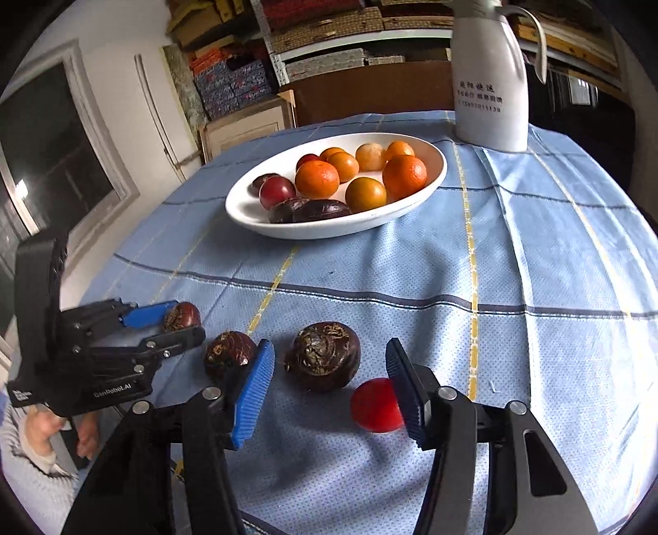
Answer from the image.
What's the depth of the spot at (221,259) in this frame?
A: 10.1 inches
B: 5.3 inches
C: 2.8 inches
A: 10.1 inches

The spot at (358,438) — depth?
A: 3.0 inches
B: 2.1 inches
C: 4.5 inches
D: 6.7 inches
C: 4.5 inches

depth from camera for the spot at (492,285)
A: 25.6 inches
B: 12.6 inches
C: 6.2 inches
C: 6.2 inches

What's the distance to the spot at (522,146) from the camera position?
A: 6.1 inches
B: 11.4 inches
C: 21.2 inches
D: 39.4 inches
B: 11.4 inches

